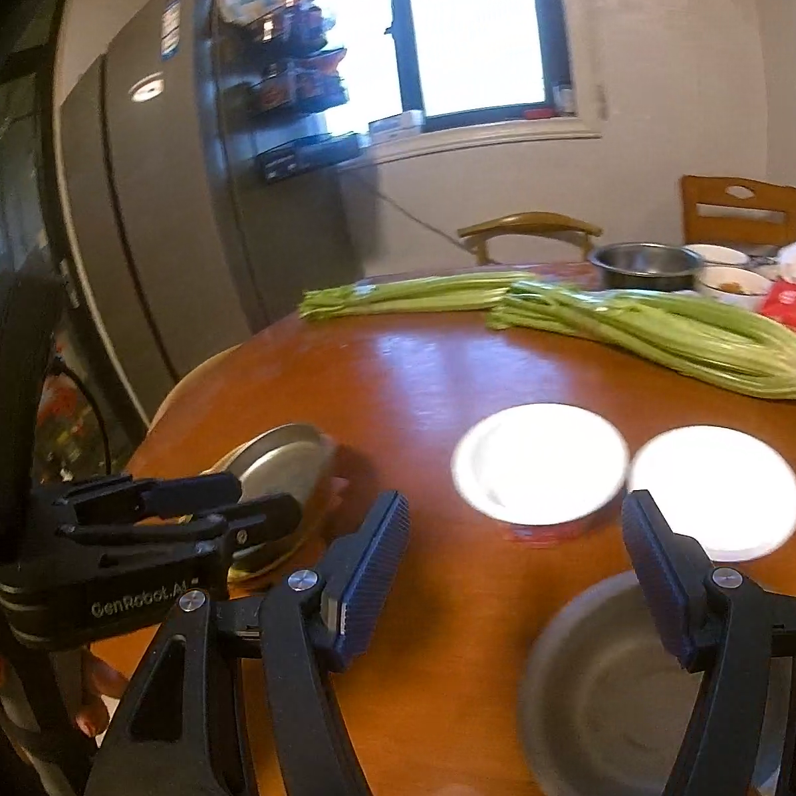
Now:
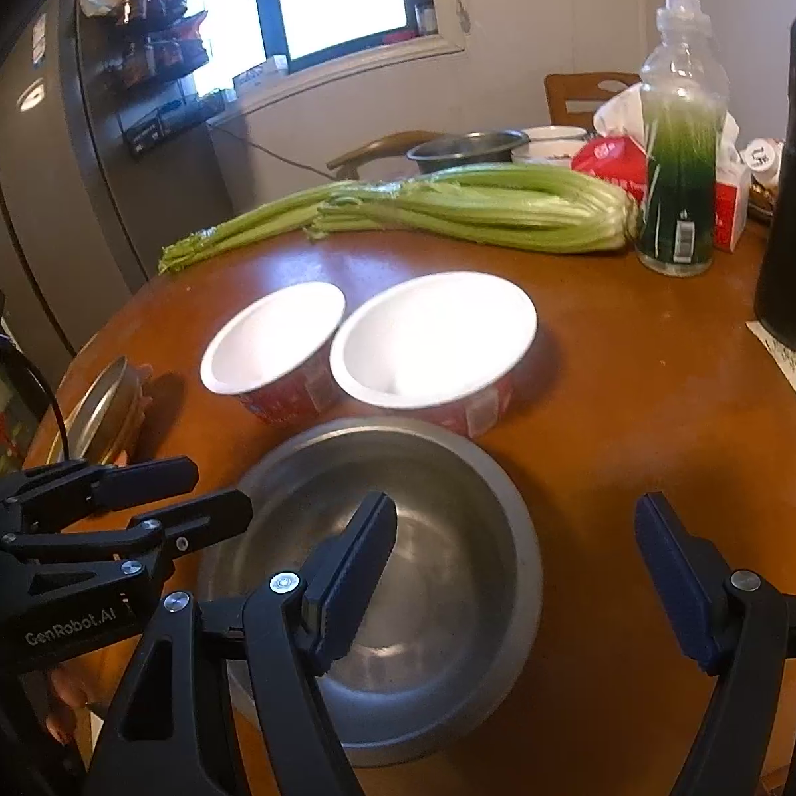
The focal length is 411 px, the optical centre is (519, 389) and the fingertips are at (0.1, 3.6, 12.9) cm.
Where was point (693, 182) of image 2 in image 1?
out of view
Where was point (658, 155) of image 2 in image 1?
out of view
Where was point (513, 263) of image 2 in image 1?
[716, 401]
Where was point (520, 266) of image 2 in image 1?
[723, 406]
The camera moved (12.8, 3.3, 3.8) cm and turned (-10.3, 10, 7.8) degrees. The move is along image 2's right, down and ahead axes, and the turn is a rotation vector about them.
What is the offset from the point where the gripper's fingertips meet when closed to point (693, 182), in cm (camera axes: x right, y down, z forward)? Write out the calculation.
Same point in image 1: out of view, so can't triangulate
Depth by eye: about 25.8 cm
Right of the camera: about 12.9 cm
Down from the camera: about -15.4 cm
Offset = (right, down, depth) - fingertips = (12.9, -15.4, 25.8) - (0.1, 3.6, 12.9) = (12.8, -19.0, 12.9) cm
Between the fingers? no
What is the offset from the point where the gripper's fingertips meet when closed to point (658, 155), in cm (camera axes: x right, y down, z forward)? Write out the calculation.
Same point in image 1: out of view, so can't triangulate
Depth by eye: about 25.7 cm
Right of the camera: about 10.3 cm
Down from the camera: about -17.4 cm
Offset = (right, down, depth) - fingertips = (10.3, -17.4, 25.7) - (0.1, 3.6, 12.9) = (10.2, -21.0, 12.8) cm
Between the fingers? no
